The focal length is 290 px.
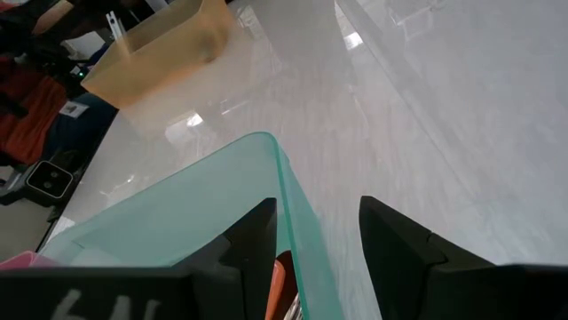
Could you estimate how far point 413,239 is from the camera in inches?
2.78

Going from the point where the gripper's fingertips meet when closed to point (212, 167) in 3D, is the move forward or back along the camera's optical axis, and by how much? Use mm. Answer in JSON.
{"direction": "forward", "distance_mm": 63}

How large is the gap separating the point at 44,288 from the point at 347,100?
24.8 cm

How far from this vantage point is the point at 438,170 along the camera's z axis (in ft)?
0.58

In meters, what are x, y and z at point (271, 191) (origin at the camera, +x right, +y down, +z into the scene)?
(-0.009, 0.019, 0.179)

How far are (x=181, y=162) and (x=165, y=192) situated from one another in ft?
0.49

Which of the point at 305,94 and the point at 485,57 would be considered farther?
the point at 305,94

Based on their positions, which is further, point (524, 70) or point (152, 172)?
point (152, 172)

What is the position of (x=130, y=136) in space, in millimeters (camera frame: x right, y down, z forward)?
(-241, -38, 441)

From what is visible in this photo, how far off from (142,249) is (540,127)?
269mm

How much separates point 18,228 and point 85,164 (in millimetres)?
118

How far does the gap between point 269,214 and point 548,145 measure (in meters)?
0.17

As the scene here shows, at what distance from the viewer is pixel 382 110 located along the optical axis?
0.758ft

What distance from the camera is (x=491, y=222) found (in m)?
0.15

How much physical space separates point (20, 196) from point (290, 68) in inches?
14.53

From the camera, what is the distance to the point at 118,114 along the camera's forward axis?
1.765 feet

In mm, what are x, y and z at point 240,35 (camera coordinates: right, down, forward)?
(-79, -217, 494)

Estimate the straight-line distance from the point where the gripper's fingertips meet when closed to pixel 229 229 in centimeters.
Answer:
4.0

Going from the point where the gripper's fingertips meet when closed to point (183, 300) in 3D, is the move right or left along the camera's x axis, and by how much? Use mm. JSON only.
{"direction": "left", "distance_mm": 23}

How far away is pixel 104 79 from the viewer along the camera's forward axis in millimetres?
488

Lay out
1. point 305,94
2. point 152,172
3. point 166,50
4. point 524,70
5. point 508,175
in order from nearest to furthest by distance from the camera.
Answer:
point 508,175
point 524,70
point 305,94
point 152,172
point 166,50

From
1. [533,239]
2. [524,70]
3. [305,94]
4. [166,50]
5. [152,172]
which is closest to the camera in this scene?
[533,239]

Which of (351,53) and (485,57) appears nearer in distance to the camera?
(485,57)

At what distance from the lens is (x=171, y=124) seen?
0.40 meters

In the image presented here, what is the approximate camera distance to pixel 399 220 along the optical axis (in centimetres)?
8.3

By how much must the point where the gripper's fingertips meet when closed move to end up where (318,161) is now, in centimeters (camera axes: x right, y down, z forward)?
(1.5, -1.8, 11.9)

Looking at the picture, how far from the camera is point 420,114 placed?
0.694 feet
